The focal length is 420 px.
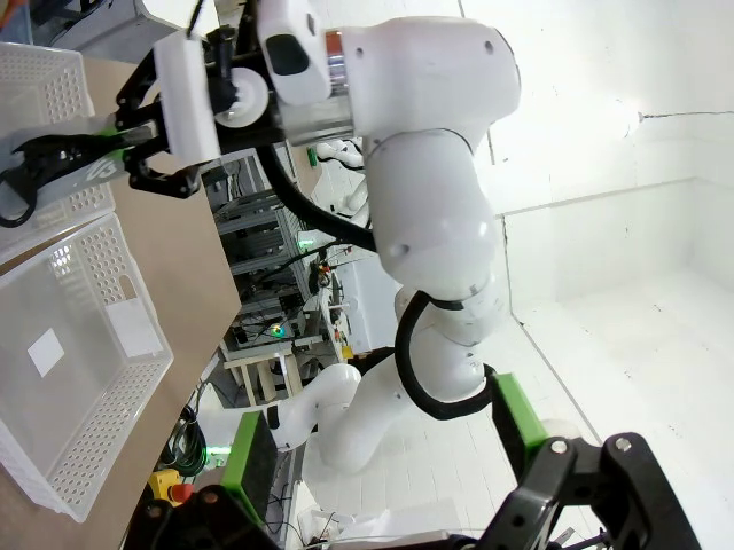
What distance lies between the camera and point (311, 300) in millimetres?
2804

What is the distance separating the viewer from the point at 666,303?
11.931 ft

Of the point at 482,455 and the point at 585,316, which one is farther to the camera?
the point at 585,316

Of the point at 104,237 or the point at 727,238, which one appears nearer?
the point at 104,237

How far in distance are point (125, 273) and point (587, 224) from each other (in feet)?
14.83

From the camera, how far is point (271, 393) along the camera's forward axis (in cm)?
293.7

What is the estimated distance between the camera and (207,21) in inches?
41.54

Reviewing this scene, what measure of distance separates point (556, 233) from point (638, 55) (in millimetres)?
2190

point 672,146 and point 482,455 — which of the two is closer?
point 482,455

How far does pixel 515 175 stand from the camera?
390.4 cm

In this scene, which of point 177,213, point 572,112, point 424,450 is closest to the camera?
point 177,213

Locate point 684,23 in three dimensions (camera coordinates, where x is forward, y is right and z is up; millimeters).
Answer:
(2929, 3471, 2833)

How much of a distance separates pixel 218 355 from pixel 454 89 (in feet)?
9.25

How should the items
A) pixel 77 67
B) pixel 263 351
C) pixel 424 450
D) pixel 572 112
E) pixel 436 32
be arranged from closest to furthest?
pixel 436 32, pixel 77 67, pixel 263 351, pixel 424 450, pixel 572 112

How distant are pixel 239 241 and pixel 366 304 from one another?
128.5cm

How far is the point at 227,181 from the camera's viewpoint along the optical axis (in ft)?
10.38

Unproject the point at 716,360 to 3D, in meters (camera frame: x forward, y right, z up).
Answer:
(2.628, 2.988, -0.677)

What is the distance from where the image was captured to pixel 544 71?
3415mm

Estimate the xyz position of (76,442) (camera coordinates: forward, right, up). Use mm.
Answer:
(355, -321, -178)

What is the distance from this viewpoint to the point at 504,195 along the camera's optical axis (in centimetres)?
399.5

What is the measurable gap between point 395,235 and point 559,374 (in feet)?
11.84

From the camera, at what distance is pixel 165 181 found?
0.30 m

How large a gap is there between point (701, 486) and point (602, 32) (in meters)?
4.04
